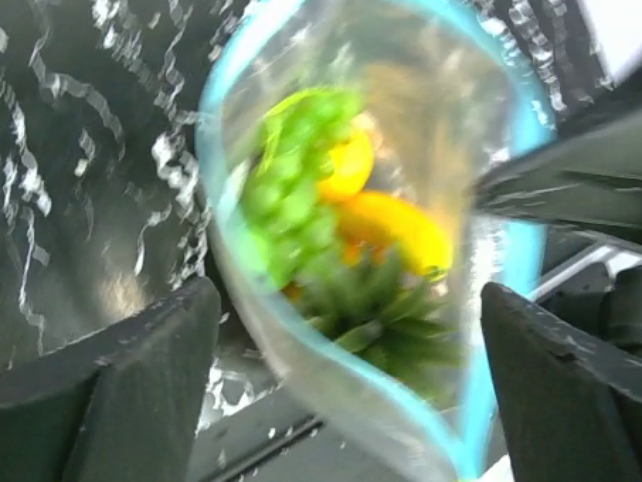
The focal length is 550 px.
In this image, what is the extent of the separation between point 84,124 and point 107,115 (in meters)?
0.016

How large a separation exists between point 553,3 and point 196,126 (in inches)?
19.00

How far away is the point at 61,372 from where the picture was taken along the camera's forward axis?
86 mm

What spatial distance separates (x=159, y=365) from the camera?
0.108 meters

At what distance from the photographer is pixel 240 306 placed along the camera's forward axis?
416 mm

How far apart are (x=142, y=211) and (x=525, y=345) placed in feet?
1.082

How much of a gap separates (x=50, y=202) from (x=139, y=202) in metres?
0.055

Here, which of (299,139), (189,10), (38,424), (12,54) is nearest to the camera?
(38,424)

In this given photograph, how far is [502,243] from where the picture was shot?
22.6 cm

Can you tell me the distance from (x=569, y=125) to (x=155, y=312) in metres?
0.167

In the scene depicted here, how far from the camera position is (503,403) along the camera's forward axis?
0.413 feet

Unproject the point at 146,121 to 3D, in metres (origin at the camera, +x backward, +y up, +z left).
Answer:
(-0.402, 0.086, 0.125)

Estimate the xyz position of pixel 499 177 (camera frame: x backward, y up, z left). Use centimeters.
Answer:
(-21.2, 2.5, -7.0)

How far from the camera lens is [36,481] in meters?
0.069

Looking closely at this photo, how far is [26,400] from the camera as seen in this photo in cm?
7.1

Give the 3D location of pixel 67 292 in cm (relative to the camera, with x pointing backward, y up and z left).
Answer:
(-36.5, -3.3, 16.2)

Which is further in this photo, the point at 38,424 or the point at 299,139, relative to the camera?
the point at 299,139

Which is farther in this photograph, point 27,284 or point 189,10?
point 189,10

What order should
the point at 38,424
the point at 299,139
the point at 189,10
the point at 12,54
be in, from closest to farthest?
1. the point at 38,424
2. the point at 299,139
3. the point at 12,54
4. the point at 189,10

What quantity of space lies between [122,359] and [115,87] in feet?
1.139

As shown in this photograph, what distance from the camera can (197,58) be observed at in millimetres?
426

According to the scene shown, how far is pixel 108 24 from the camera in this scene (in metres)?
0.399

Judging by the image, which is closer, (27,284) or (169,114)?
(27,284)
